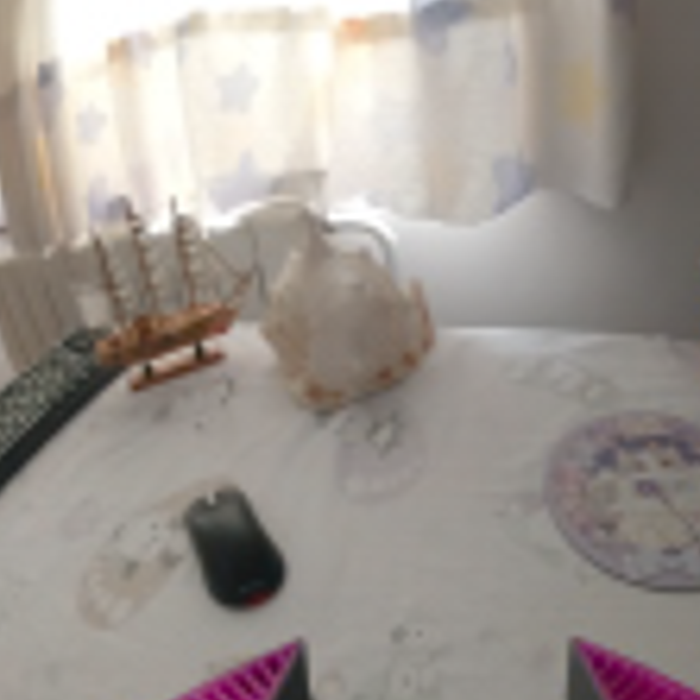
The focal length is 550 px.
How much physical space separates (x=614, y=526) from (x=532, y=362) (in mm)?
258

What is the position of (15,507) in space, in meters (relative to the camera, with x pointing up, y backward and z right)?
(-0.154, -0.516, -0.384)

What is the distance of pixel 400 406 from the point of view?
0.584 m

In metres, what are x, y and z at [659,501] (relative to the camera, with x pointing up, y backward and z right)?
(-0.129, -0.422, 0.273)

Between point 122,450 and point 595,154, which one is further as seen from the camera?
point 595,154

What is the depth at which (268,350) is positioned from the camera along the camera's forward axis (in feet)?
2.343

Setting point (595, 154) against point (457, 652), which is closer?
point (457, 652)

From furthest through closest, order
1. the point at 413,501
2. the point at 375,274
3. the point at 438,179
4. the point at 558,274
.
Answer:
the point at 558,274 → the point at 438,179 → the point at 375,274 → the point at 413,501

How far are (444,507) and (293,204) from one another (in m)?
0.595

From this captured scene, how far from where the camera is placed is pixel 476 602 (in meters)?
0.372

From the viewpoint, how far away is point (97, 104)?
88.8 centimetres

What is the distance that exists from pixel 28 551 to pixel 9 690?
0.511 ft

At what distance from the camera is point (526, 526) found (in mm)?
427

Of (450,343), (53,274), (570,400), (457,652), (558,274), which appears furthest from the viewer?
(53,274)

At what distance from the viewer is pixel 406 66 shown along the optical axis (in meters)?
0.684

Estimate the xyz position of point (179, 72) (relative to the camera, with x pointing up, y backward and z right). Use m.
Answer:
(0.434, -0.743, -0.276)

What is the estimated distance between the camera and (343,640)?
36.0 cm

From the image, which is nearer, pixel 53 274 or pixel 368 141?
pixel 368 141

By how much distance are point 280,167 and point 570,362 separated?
0.575 metres

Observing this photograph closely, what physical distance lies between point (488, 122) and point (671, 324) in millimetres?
483

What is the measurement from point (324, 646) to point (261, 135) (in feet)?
2.504

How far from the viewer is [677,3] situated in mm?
571

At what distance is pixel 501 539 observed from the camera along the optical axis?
1.376ft
